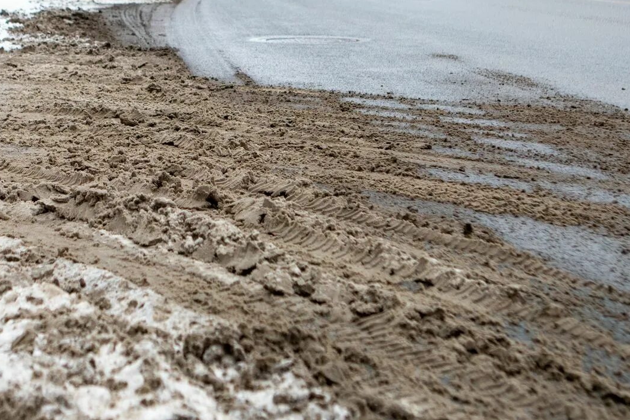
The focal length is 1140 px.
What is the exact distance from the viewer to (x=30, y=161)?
16.3 ft

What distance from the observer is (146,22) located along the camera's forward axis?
1502 centimetres

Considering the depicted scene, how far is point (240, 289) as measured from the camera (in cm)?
308

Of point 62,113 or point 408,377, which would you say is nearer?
point 408,377

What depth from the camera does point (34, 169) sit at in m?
4.74

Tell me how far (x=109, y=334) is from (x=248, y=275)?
584mm

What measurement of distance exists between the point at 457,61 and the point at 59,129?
4751mm

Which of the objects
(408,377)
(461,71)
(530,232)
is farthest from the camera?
(461,71)

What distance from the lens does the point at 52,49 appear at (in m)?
10.3

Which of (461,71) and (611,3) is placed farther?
(611,3)

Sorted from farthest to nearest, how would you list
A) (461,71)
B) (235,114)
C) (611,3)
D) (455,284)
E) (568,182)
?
(611,3) → (461,71) → (235,114) → (568,182) → (455,284)

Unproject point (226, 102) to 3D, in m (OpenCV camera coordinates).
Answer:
(-0.53, -0.64, 6.79)

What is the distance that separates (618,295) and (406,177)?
5.39 ft

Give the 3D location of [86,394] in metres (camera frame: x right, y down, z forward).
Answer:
(-0.48, 0.39, 2.40)

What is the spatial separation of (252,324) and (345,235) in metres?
0.90

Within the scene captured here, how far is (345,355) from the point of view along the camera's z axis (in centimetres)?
262

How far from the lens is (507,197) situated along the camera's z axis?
4.32 metres

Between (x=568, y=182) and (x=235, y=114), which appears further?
(x=235, y=114)

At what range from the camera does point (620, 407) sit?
2375mm

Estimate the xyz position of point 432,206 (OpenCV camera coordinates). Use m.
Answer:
(0.43, -0.01, 4.14)

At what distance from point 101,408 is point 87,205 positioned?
1.77 m

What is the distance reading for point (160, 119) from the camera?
6056 millimetres

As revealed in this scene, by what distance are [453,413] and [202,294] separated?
901 mm
